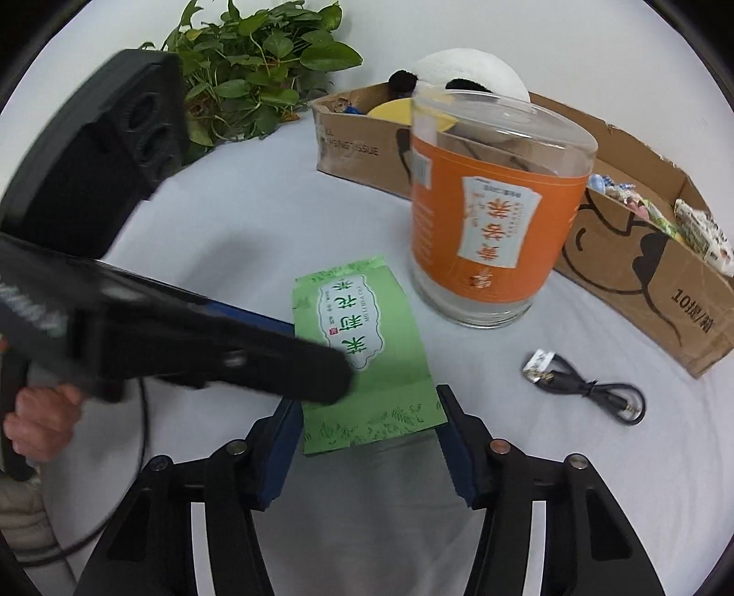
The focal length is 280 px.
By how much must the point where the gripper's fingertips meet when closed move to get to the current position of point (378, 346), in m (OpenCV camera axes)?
(0.003, -0.026, -0.017)

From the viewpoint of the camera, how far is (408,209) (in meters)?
0.211

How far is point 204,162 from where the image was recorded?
1.216ft

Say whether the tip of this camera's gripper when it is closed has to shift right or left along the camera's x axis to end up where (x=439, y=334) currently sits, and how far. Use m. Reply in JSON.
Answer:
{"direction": "right", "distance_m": 0.037}

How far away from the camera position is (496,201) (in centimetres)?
8.3

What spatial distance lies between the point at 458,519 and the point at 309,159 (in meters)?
0.358

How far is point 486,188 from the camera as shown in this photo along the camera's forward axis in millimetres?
81

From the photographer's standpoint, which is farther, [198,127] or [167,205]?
[198,127]

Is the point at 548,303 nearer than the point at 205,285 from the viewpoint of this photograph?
Yes

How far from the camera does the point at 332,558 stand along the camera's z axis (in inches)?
3.43

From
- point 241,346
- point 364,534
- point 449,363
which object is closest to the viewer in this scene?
point 241,346

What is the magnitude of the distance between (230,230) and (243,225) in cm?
1.3

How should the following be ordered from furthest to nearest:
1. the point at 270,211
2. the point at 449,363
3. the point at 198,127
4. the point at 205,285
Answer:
the point at 198,127
the point at 270,211
the point at 205,285
the point at 449,363

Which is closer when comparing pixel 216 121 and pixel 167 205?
pixel 167 205

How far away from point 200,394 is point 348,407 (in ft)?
0.309

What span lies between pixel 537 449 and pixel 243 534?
0.405ft

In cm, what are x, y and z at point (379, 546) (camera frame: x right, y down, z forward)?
(0.5, 9.5, 9.0)

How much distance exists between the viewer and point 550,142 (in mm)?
60

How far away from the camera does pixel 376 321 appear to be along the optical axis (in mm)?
118

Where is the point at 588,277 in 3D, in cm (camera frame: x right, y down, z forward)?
(14.6, -2.8, 14.4)

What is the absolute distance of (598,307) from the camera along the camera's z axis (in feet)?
0.467

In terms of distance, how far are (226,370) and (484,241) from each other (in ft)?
0.316

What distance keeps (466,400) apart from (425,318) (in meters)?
0.050

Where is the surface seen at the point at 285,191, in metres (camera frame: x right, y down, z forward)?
(-0.082, -0.127, 0.253)

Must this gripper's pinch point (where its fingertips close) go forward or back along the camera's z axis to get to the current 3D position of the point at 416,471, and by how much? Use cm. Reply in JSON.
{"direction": "back", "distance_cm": 2.2}

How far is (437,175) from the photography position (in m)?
0.092

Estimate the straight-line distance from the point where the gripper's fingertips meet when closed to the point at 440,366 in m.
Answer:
0.038
